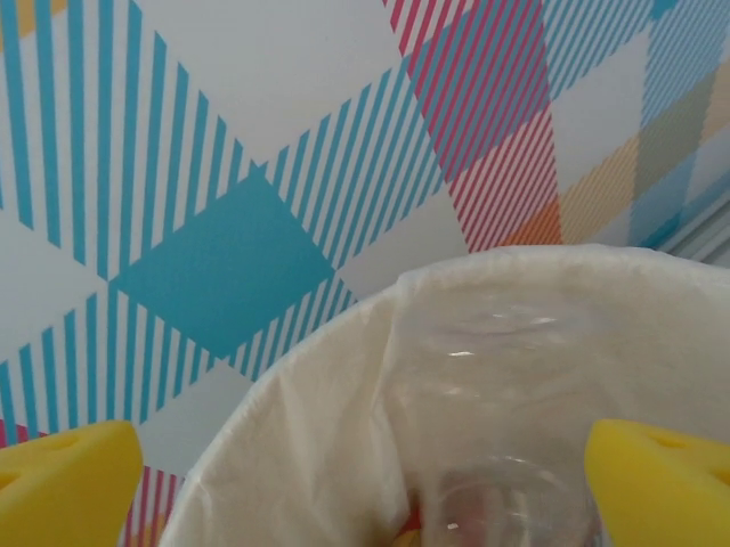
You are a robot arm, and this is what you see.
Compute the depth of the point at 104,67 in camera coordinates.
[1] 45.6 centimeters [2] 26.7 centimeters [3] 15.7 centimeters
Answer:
[3]
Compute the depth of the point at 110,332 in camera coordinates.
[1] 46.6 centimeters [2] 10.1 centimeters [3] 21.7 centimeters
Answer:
[3]
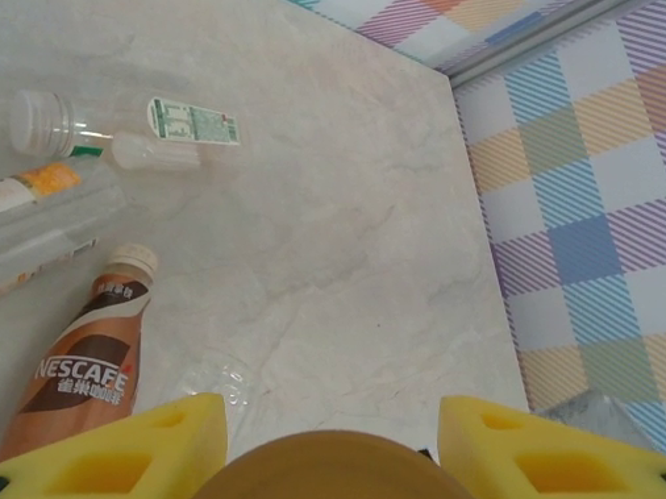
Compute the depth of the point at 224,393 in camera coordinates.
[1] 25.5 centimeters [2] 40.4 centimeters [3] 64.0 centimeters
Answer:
[2]
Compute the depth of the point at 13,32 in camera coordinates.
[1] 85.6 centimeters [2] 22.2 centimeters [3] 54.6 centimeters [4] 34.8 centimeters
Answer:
[4]
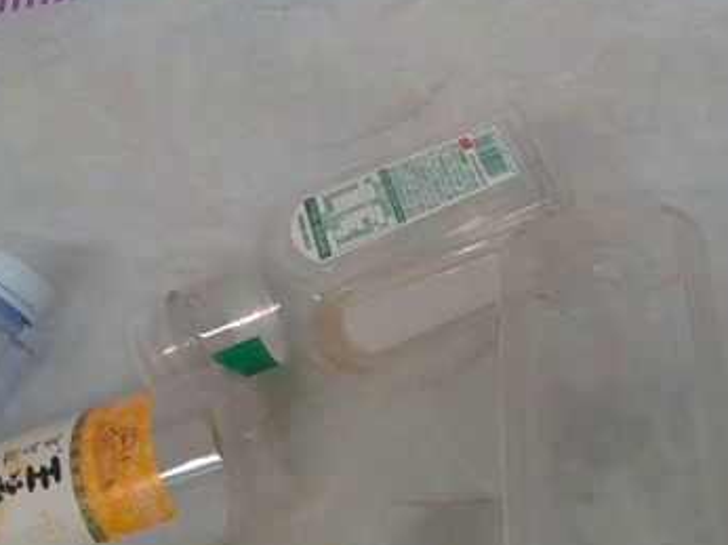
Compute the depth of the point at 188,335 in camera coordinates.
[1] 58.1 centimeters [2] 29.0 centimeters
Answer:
[2]
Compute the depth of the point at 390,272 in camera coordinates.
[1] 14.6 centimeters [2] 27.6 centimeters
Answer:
[2]
